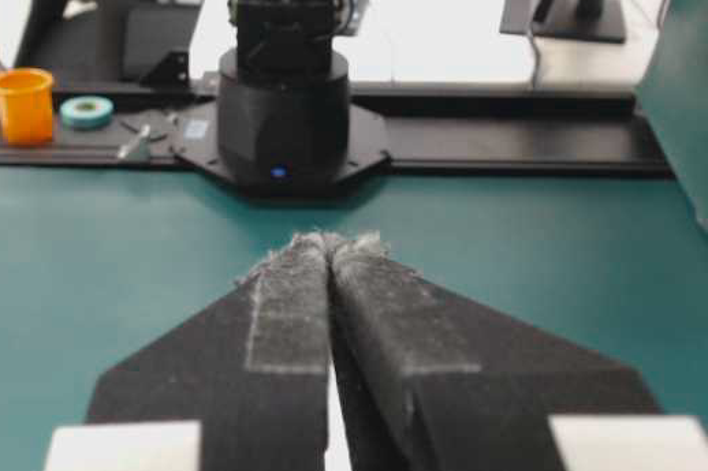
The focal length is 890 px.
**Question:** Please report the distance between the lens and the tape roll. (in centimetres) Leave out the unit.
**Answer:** 94.1

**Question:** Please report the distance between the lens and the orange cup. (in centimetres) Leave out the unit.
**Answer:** 86.8

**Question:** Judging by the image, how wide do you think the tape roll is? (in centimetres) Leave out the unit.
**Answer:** 5.7

